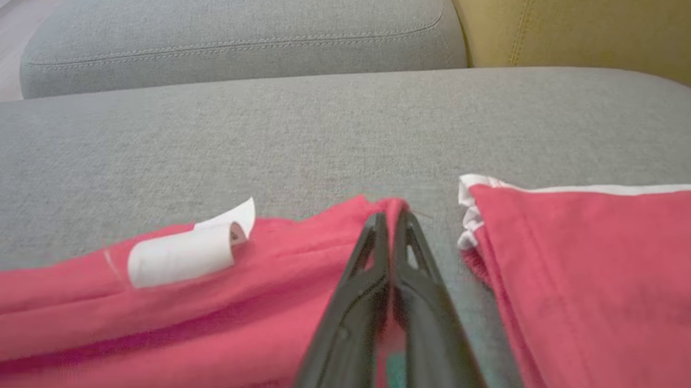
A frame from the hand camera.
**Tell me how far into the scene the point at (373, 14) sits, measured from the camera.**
41.6 centimeters or so.

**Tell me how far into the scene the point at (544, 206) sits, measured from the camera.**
14.1 centimeters or so.

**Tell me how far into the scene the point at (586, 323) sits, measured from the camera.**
10.0 centimeters or so.

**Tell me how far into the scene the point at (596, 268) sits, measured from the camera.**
11.6 centimeters or so.

